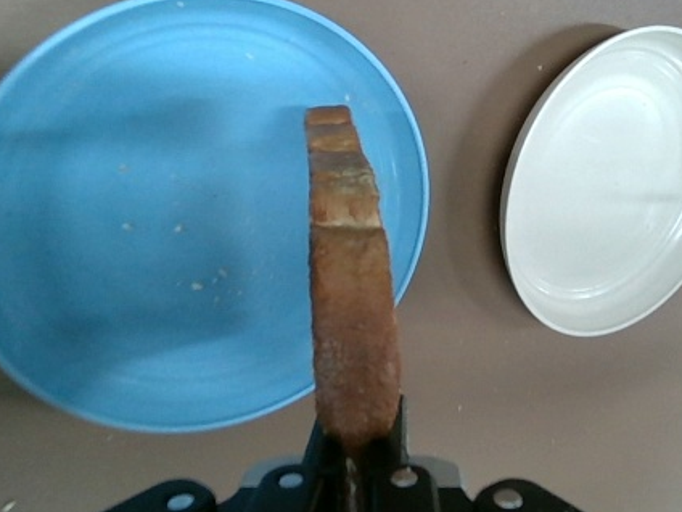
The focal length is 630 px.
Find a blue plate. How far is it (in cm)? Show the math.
Pixel: (129, 197)
Edges: (16, 380), (350, 34)
Size in the image = sqrt((350 - 16)^2 + (380 - 34)^2) = 481 px
True size: about 19.7 cm
Distance = focal length * true size / size in the image = 630 * 19.7 / 481 = 25.8 cm
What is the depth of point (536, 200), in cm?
37.8
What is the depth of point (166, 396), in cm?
29.0
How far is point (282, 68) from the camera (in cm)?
27.7
